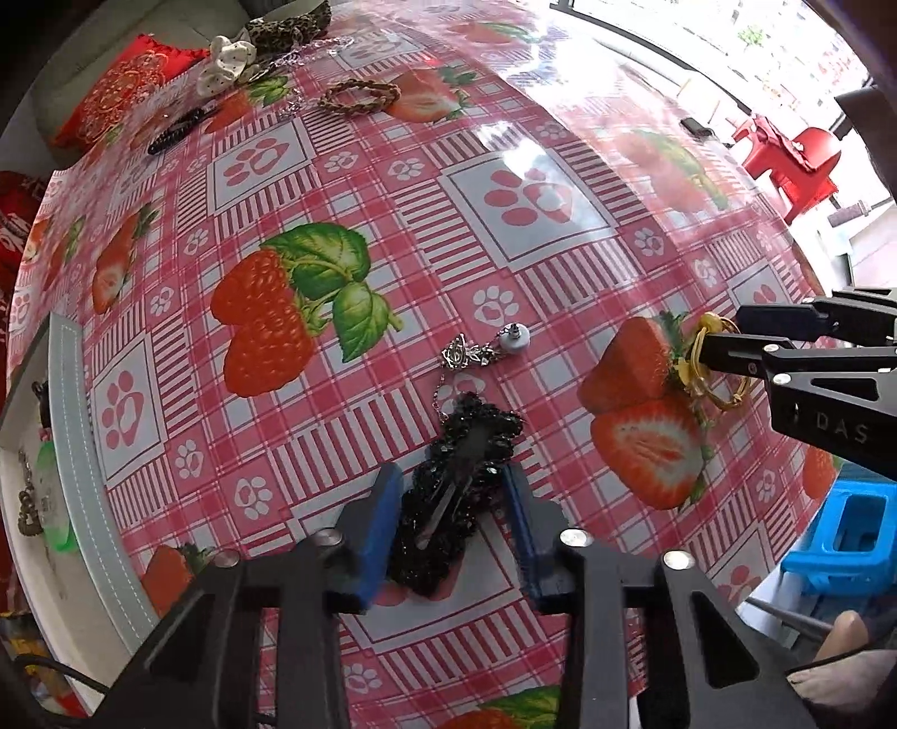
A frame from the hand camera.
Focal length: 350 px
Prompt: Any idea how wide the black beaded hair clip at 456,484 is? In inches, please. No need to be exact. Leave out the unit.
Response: 1

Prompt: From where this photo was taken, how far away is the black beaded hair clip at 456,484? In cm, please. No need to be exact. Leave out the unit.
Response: 12

